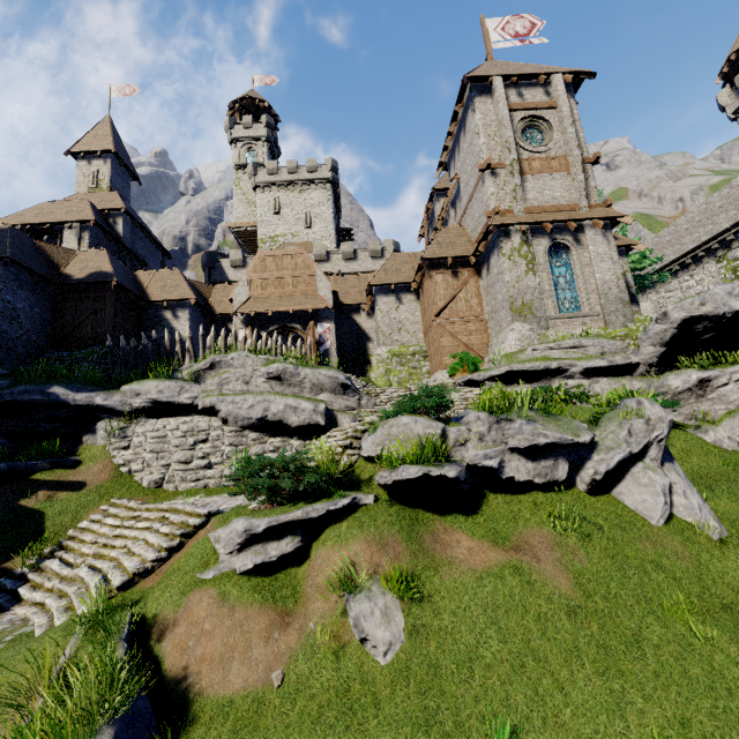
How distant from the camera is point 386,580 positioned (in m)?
6.97

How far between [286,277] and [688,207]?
8378cm

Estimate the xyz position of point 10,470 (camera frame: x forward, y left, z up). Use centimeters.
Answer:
(1226, 1189, -335)

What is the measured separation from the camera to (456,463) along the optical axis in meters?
8.33

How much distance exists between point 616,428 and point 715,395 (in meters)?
6.38

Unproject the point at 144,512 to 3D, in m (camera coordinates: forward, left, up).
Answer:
(10.90, 6.62, -4.21)

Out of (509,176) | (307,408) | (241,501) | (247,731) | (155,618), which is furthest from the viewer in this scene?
(509,176)

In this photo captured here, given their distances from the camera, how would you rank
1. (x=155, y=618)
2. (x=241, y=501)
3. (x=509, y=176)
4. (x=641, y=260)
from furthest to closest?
(x=641, y=260), (x=509, y=176), (x=241, y=501), (x=155, y=618)

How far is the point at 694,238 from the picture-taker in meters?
25.2

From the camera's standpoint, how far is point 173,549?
8.28 meters

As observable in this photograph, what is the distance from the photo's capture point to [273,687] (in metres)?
5.84

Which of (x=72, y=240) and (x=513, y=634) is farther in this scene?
(x=72, y=240)

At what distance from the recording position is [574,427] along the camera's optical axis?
8875 millimetres

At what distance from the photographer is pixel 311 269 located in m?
24.6

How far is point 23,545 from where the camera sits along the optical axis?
10469 millimetres

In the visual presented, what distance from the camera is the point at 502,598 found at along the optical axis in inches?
263

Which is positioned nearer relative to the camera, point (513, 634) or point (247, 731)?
point (247, 731)

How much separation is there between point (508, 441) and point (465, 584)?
337cm

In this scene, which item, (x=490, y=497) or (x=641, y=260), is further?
(x=641, y=260)

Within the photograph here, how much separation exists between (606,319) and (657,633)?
1500 centimetres

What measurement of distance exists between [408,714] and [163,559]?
586 cm

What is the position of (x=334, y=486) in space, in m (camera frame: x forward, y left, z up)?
(9.22, 0.88, -2.92)

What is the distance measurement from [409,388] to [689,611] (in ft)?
42.3
